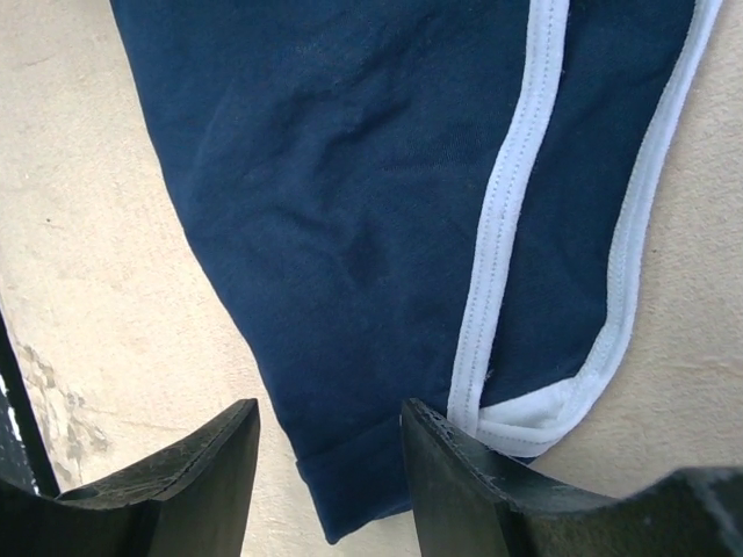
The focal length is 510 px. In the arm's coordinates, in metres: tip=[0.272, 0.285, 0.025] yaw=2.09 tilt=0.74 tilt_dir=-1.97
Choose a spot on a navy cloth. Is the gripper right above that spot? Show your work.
Navy cloth: at (327, 107)
Going straight down, the gripper lands at: (341, 398)
Offset right in the image ~ -0.004 m
Offset up in the image ~ 0.085 m
Image right, in the arm's axes = (cos(yaw), sin(yaw)) = (cos(2.09), sin(2.09)) = (-0.496, 0.868)
Image up, in the arm's axes = (-sin(yaw), cos(yaw)) = (-0.868, -0.496)
Move = offset right * image right + offset up * image up = -0.004 * (-0.496, 0.868) + 0.085 * (-0.868, -0.496) = (-0.072, -0.046) m
New position = tip + move = (0.272, 0.285) + (-0.072, -0.046) = (0.200, 0.239) m
Length of the move = sqrt((-0.072)**2 + (-0.046)**2) = 0.085 m
Lined up (within 0.02 m)? 0.085 >= 0.02, so no
